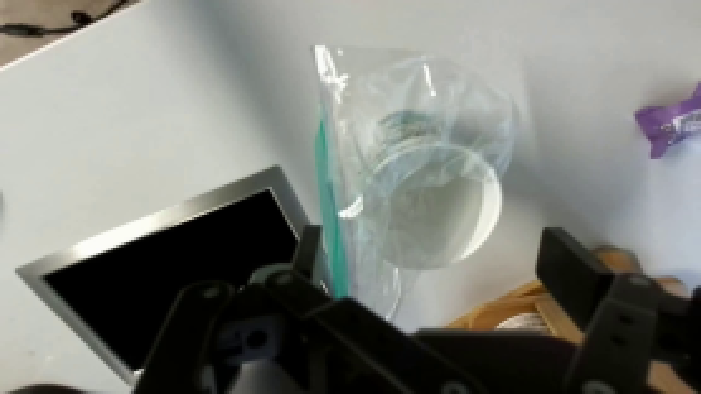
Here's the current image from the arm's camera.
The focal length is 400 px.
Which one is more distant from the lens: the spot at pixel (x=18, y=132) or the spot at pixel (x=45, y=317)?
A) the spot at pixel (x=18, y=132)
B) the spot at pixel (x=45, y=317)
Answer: B
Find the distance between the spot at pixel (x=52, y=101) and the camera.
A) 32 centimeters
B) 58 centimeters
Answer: A
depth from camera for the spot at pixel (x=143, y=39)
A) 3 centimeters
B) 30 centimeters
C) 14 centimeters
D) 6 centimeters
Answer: B
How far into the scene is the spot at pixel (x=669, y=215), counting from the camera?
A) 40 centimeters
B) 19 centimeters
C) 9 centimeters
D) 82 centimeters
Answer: A
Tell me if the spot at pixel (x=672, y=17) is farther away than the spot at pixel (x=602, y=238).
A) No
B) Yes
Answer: A
